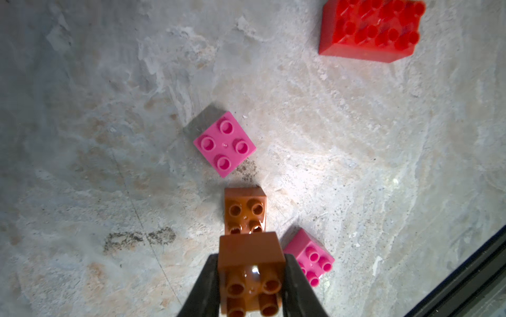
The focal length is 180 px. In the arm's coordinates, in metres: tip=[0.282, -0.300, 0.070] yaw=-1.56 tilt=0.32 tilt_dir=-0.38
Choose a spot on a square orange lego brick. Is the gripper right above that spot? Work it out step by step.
Square orange lego brick: at (252, 271)
Spot straight below the gripper: (249, 261)
Offset right in the picture ≈ 0.000 m
Offset up in the picture ≈ 0.007 m (measured in the arm's xy plane; from this camera angle, the point appears below the landing spot)
Picture right, in the arm's axes = (cos(yaw), sin(yaw)) = (cos(-1.56), sin(-1.56)) = (0.011, -1.000)
Picture up, in the arm's axes = (-sin(yaw), cos(yaw)) = (1.000, 0.011)
Move = offset right × picture right + offset up × picture up = 0.000 × (0.011, -1.000) + 0.007 × (1.000, 0.011) = (0.007, 0.000) m
New position = tip + move = (0.282, -0.300) + (0.007, 0.000) = (0.289, -0.300) m
Distance to move = √(0.007² + 0.000²) = 0.007 m
Lined up (within 0.02 m)? 0.007 < 0.02, so yes
